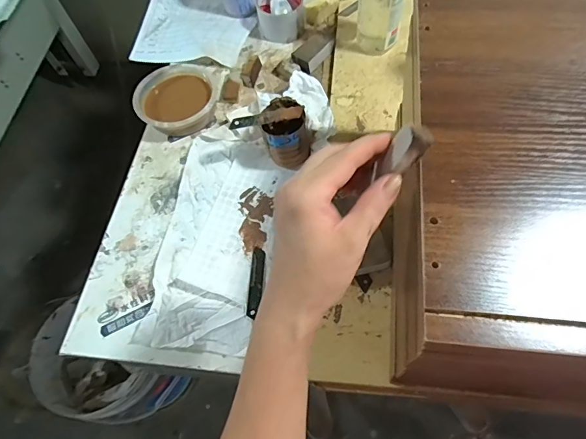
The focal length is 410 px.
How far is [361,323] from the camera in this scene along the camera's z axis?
1.567 ft

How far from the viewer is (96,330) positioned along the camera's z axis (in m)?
0.520

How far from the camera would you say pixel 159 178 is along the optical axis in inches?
24.37

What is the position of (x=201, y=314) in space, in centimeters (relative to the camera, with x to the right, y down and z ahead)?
(-11.2, 11.8, 51.2)

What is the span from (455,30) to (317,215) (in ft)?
0.740

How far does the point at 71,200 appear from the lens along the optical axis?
5.794 feet

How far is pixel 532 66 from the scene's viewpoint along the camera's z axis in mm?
326

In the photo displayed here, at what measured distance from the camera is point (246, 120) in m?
0.553

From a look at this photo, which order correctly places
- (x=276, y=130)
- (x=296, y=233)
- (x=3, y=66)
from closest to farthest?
(x=296, y=233), (x=276, y=130), (x=3, y=66)

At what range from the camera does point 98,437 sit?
1.303 m

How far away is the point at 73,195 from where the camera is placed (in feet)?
5.814

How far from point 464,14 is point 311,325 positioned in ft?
0.985

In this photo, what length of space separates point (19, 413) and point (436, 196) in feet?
4.876

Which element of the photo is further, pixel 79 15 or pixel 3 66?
pixel 79 15

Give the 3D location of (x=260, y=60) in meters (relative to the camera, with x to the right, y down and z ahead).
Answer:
(-0.055, -0.277, 0.715)

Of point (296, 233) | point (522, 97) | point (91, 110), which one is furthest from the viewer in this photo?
point (91, 110)

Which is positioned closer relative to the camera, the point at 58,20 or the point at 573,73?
the point at 573,73

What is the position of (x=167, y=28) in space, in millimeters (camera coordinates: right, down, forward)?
(-234, -359, 781)

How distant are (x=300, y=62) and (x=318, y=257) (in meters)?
0.510

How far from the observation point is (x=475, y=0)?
0.361 meters

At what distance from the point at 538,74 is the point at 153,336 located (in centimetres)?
48.6

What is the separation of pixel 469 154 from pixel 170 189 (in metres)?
0.439

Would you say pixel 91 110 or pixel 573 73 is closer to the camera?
pixel 573 73
